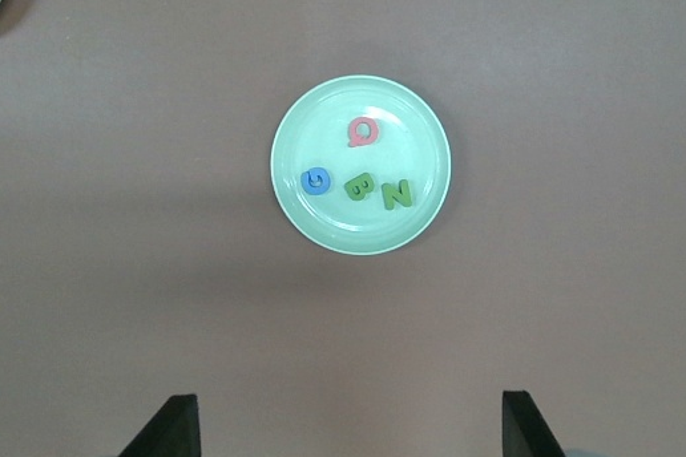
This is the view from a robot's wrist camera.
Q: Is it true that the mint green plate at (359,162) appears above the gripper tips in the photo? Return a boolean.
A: true
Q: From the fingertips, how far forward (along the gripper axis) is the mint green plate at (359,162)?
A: 43.3 centimetres
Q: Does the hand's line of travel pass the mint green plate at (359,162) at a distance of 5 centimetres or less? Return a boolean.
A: false
